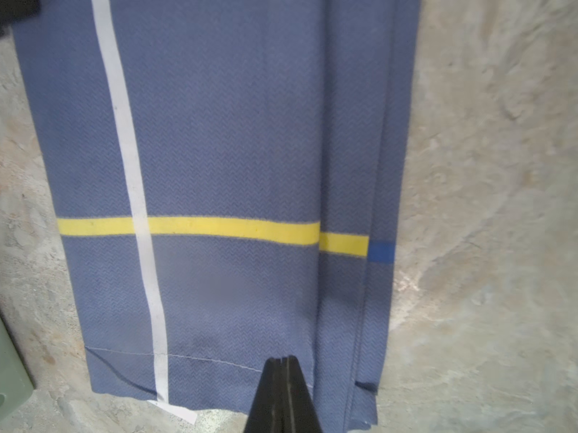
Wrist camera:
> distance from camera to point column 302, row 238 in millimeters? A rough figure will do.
113
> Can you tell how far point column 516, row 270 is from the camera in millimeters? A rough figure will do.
109
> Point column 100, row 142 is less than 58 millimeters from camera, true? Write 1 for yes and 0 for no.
0
